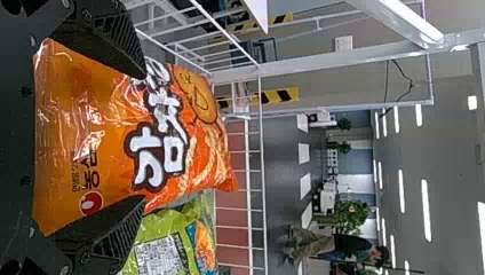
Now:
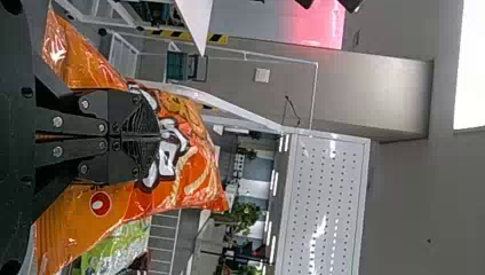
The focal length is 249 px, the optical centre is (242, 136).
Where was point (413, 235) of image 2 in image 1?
out of view
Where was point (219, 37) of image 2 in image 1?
[283, 17]
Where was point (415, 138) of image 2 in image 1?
out of view
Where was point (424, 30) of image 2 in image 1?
out of view
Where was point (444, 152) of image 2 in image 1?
out of view
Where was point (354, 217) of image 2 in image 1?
out of view
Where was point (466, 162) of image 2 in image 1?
out of view
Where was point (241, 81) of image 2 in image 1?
hidden
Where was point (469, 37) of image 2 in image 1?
out of view
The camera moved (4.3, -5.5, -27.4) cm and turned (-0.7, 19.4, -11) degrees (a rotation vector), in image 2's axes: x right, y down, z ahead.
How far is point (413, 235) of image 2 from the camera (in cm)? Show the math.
Match in image 1: out of view, so can't triangulate
Depth by eye ≈ 217.5 cm
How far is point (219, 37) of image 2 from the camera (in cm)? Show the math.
Match in image 1: (283, 17)
Lens distortion: small
With the camera's turn undone = (283, 17) rotated by (0.7, -19.4, 11) degrees = (221, 17)
Disparity in y = 17 - 37 = -20 px
Pixels from centre = 17 - 136 = -119 px
Depth = (focal length * move down - pixels from centre * move ahead) / disparity = (249 * (-5.5) - (-119) * (-27.4)) / (-20) = (-1369.5 - 3260.6) / (-20) = -4630.1 / (-20) = 231.5 cm
